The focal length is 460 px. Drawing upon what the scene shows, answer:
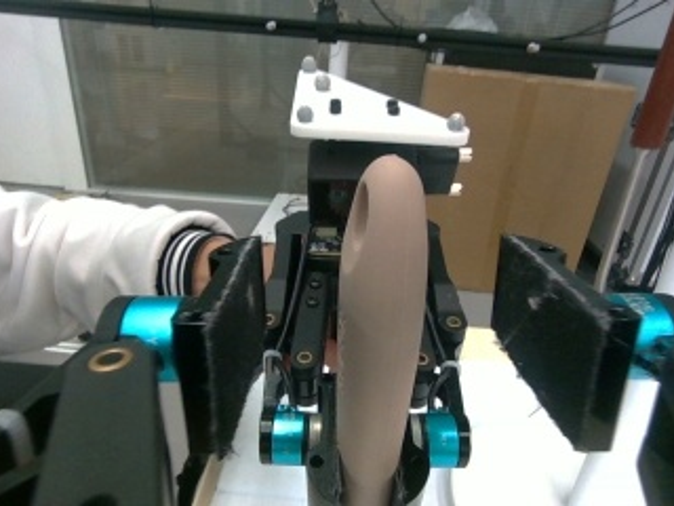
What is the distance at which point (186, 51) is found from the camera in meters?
2.34

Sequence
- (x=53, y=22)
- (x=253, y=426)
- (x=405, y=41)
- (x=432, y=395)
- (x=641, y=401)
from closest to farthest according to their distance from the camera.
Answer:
(x=432, y=395), (x=641, y=401), (x=253, y=426), (x=405, y=41), (x=53, y=22)

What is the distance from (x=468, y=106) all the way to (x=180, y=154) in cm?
165.5

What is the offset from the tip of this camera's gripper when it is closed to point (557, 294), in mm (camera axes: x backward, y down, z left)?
(32, 1, -31)

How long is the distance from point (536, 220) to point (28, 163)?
2666 millimetres

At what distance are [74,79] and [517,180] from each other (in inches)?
89.15

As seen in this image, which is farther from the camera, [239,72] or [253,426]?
[239,72]

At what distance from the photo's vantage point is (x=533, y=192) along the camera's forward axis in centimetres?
176.2

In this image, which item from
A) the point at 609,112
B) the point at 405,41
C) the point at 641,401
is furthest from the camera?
the point at 609,112

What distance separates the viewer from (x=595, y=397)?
0.241 ft

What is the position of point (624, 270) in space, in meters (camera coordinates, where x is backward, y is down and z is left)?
(-1.917, 0.075, -1.206)

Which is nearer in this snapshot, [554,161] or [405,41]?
[405,41]

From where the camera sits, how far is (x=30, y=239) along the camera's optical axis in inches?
14.86

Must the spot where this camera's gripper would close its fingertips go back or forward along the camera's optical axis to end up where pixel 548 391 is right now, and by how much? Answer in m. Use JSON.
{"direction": "back", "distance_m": 0.028}

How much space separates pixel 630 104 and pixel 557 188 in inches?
14.64

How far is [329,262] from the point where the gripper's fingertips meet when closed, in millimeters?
77

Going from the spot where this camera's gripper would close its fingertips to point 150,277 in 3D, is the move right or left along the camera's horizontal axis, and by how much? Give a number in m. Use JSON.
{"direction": "left", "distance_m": 0.145}

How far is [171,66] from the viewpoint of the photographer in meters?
2.37

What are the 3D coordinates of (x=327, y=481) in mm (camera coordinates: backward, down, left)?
(-120, 60, 2)

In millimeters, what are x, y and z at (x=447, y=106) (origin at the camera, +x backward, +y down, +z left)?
(-1651, -529, -399)

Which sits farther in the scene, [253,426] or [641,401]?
[253,426]

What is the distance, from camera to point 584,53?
40.13 inches

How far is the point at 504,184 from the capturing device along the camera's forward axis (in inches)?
69.19

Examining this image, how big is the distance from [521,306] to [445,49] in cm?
107.1

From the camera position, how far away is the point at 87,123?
98.08 inches

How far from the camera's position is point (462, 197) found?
5.859ft

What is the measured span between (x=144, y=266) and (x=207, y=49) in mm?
2318
